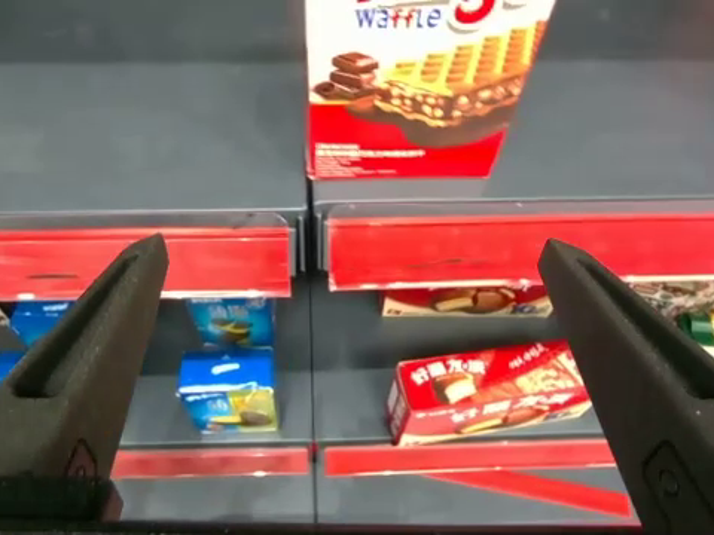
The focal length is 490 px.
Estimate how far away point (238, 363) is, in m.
0.500
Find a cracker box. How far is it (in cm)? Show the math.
Location: (418, 61)
Edge pixels: (308, 89), (522, 89)
Span in pixels = 522 - 308 = 214 px
Physical span: about 9.7 cm
Distance = focal length * physical span / span in pixels = 490 * 9.7 / 214 = 22.2 cm
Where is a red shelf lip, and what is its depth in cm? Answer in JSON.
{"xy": [421, 250], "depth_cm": 25.3}
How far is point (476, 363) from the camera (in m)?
0.509
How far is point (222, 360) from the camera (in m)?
0.501
